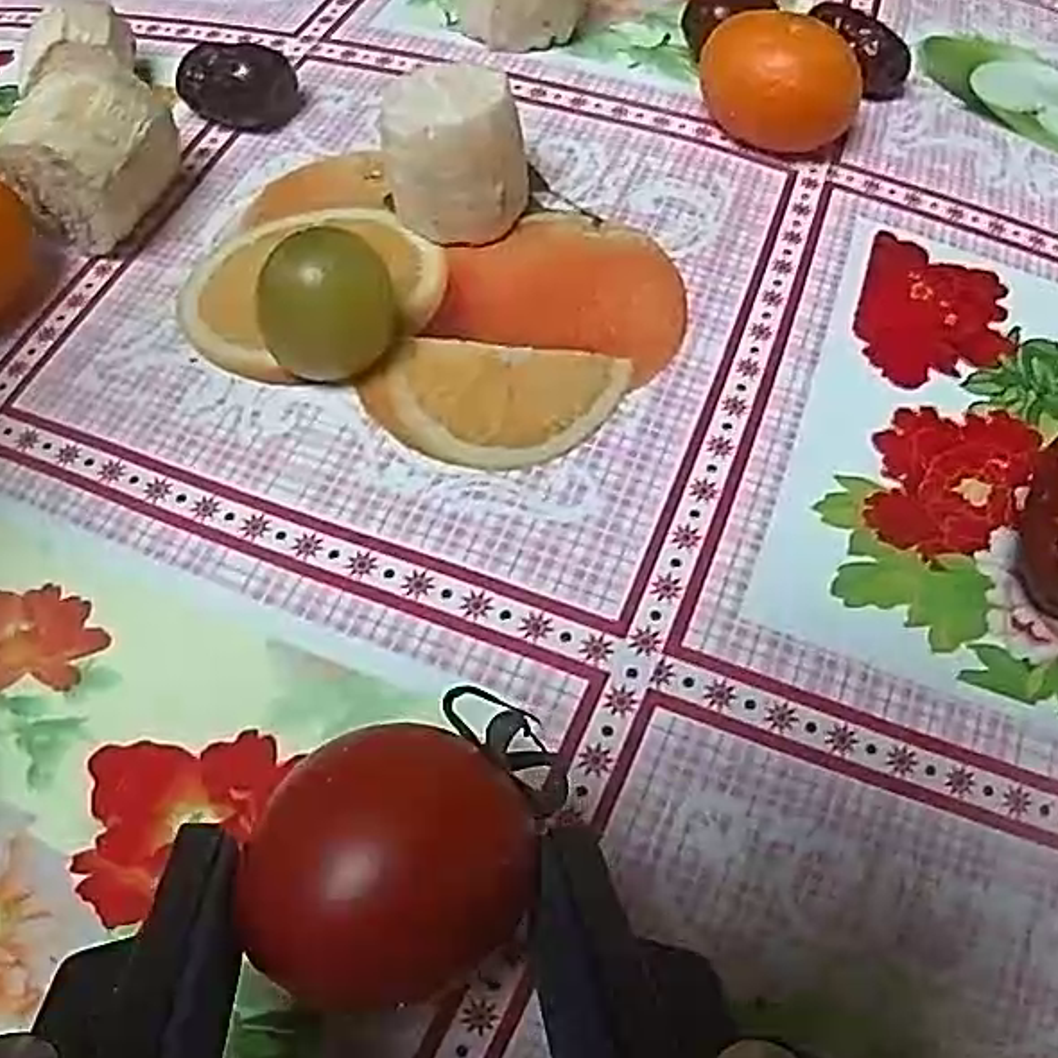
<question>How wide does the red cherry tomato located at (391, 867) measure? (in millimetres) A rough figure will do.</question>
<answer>approx. 30 millimetres</answer>
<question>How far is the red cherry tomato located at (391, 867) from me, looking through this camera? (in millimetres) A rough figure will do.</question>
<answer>approx. 103 millimetres</answer>
